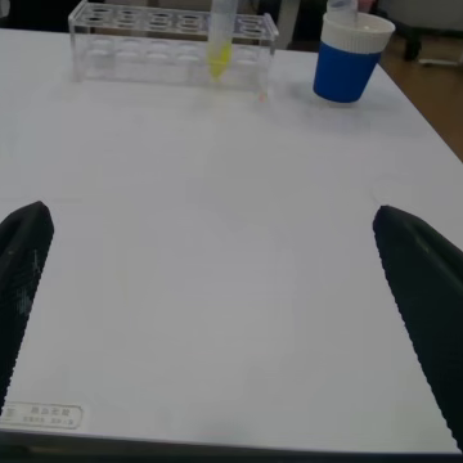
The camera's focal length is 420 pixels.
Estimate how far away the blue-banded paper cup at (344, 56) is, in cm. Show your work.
Physical size: about 6.3 cm
Endpoints: (320, 52), (377, 62)
Apparent size = sqrt((377 - 320)^2 + (62 - 52)^2) = 58 px
Depth = focal length * physical size / apparent size = 420 * 6.3 / 58 = 45.6 cm
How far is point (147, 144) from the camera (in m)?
0.415
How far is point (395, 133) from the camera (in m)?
0.464
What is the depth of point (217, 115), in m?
0.470
